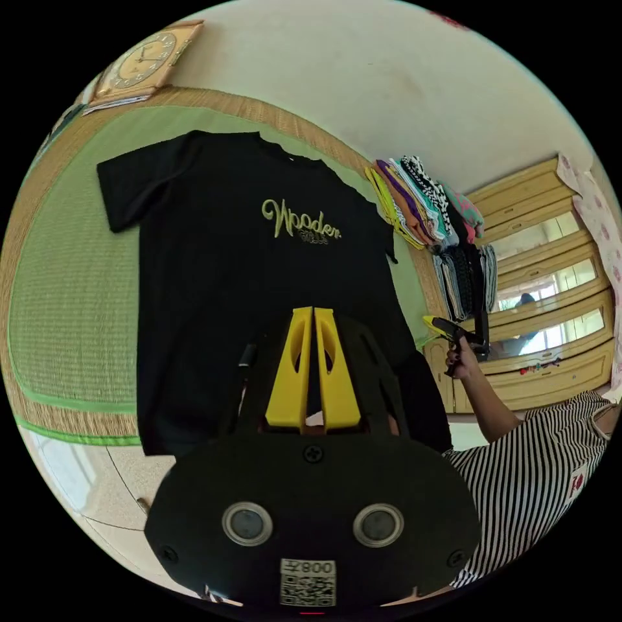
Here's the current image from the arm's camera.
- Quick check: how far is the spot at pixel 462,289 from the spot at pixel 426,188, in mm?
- 647 mm.
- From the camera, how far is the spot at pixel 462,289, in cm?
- 87.2 cm.
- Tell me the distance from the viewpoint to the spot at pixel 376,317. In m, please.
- 0.458 m.
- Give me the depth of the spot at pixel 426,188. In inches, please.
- 21.5 in.
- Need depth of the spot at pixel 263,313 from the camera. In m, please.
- 0.285 m.
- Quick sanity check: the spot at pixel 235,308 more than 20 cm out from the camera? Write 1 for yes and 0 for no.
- 1
